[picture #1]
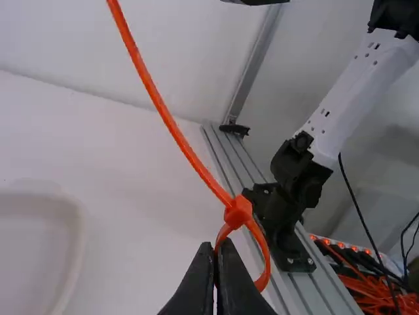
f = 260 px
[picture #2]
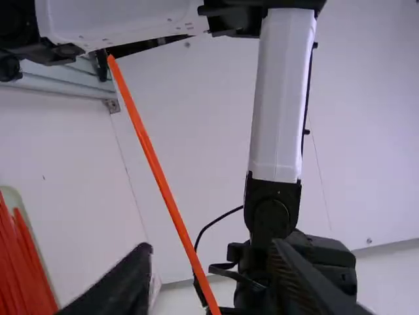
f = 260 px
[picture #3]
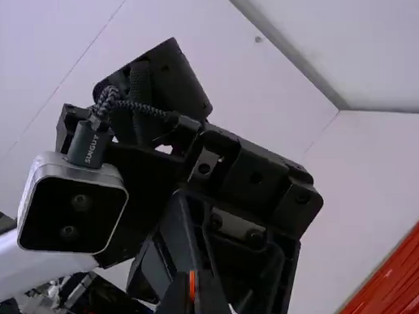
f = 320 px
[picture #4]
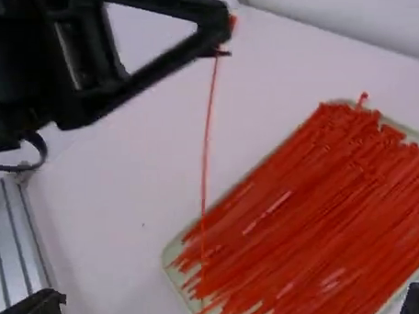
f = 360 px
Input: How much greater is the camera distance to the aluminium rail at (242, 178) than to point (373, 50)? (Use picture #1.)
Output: Around 10.9 inches deeper.
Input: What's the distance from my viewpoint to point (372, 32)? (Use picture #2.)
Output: 28.3 inches, roughly.
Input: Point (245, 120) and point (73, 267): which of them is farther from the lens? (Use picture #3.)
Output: Farther: point (245, 120)
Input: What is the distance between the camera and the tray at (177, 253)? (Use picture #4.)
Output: It's roughly 20.3 inches from the lens.
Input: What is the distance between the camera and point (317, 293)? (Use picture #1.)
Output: 15.5 inches, roughly.
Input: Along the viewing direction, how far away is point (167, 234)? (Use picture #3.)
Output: About 5.8 inches.
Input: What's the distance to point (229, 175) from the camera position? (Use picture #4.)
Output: Around 22.3 inches.
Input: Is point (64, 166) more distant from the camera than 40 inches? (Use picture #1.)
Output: No.
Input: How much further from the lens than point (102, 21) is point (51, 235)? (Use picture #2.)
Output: 7.7 inches farther.
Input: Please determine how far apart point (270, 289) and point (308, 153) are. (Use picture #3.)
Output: 31.6 inches or so.
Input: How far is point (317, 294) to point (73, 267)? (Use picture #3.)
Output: roughly 17.4 inches
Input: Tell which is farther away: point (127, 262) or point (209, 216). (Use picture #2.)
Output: My answer is point (209, 216).
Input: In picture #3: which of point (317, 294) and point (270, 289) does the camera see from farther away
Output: Point (317, 294) is deeper.
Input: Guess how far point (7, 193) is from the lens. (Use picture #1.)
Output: It's 12.8 inches away.
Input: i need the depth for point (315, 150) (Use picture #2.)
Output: The depth is 30.9 inches.
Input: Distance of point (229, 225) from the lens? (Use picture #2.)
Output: I'd estimate 33.6 inches.
